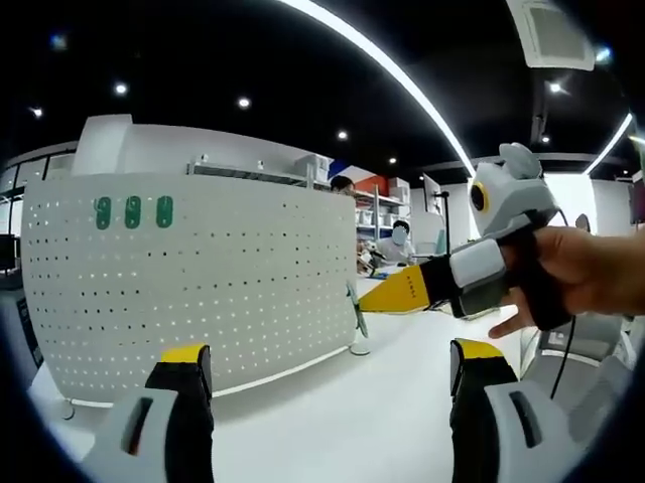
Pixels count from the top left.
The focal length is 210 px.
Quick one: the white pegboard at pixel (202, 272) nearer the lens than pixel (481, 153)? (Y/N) Y.
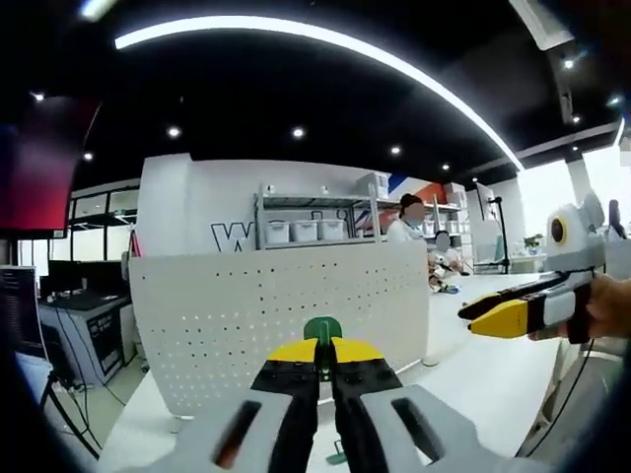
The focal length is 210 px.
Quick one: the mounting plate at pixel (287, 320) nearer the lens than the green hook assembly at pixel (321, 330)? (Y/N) N.
